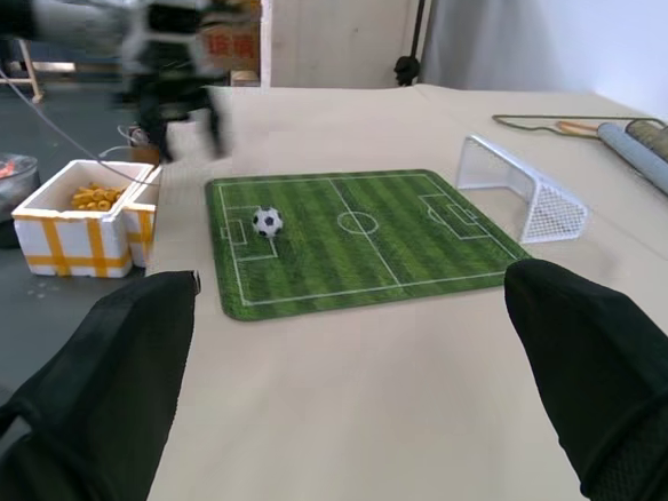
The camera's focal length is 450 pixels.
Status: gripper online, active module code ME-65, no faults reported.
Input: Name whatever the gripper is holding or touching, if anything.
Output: Nothing
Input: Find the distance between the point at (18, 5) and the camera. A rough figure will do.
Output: 35 cm
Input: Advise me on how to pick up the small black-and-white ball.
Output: Close the fingers gently on both sides of the ball so it doesn't roll away.
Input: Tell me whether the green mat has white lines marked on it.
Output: Yes, the green mat has white lines on it.
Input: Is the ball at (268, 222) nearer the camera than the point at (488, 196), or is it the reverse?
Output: the ball at (268, 222)
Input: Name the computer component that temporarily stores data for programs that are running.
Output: RAM
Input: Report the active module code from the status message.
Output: The active module code is ME-65.
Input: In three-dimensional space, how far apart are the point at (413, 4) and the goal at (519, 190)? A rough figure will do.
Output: 94 cm
